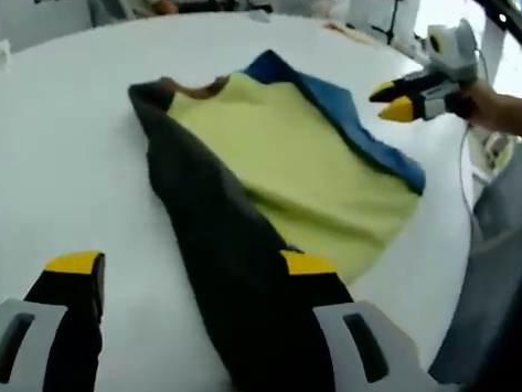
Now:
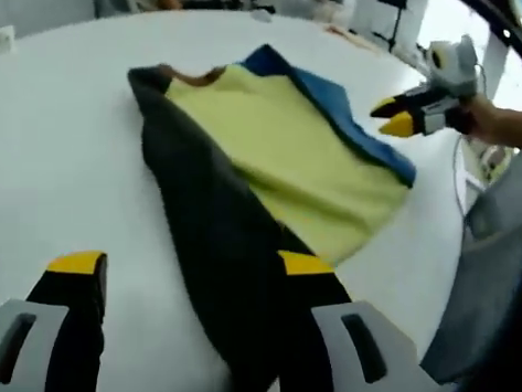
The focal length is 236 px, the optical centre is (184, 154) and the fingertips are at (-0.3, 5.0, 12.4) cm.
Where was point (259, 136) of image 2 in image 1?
[268, 152]
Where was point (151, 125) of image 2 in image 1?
[156, 147]
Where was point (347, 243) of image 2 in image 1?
[356, 260]
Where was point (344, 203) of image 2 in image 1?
[354, 219]
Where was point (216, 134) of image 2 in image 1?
[223, 152]
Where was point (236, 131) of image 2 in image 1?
[244, 149]
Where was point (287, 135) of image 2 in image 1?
[295, 148]
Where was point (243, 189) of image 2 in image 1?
[253, 213]
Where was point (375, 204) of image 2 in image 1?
[385, 217]
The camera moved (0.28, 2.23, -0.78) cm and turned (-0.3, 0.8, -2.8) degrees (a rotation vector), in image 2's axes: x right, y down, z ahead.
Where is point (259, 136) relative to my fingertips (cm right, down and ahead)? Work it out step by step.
Match in image 1: (268, 152)
Lens distortion: small
Corrected for the turn = (268, 152) rotated by (0.3, -0.8, 2.8) degrees = (264, 155)
Disparity in y = 155 - 136 = 19 px
Pixels from centre = 155 - 154 = 1 px
Depth = (focal length · move down - pixels from centre · move ahead) / disparity = (236 · 2.23 - 1 · (-0.78)) / 19 = (526.28 - (-0.78)) / 19 = 527.06 / 19 = 27.7 cm
Right of the camera ≈ 9.1 cm
Down from the camera ≈ -2.3 cm
Offset = (right, down, depth) - fingertips = (9.1, -2.3, 27.7) - (-0.3, 5.0, 12.4) = (9.4, -7.3, 15.3) cm
Between the fingers? no
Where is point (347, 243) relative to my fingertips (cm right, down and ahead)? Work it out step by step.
Match in image 1: (356, 260)
Lens distortion: too large to triangulate
Estimated depth ≈ 17.3 cm
Right of the camera ≈ 15.4 cm
Down from the camera ≈ 8.4 cm
Offset = (right, down, depth) - fingertips = (15.4, 8.4, 17.3) - (-0.3, 5.0, 12.4) = (15.7, 3.4, 4.9) cm
Between the fingers? no
